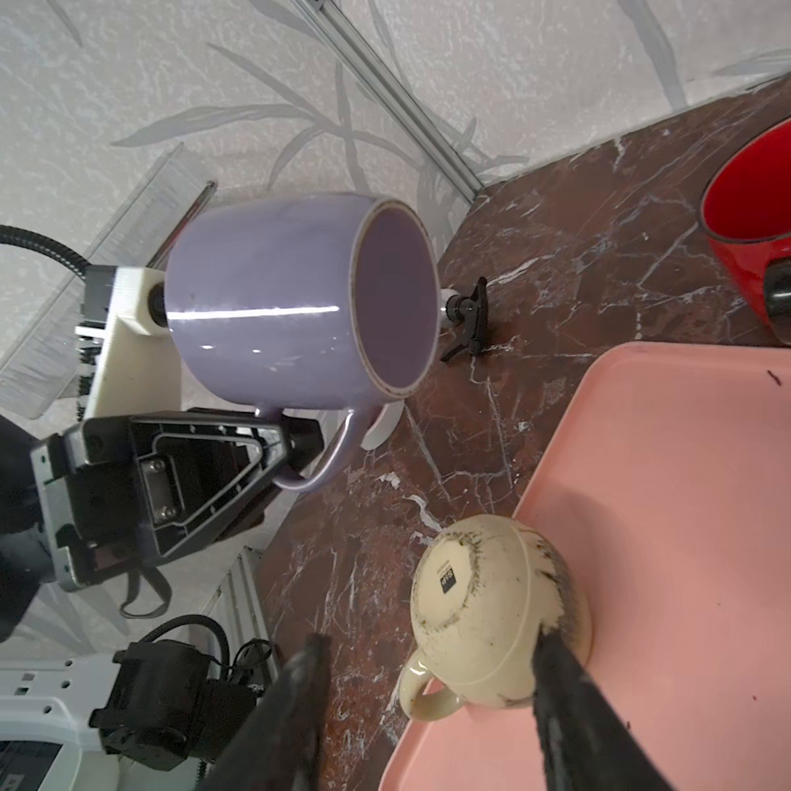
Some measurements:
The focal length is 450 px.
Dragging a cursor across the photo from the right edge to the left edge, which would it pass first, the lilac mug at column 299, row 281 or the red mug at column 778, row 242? The red mug.
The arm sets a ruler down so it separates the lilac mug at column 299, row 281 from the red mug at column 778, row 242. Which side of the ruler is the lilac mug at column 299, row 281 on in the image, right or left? Left.
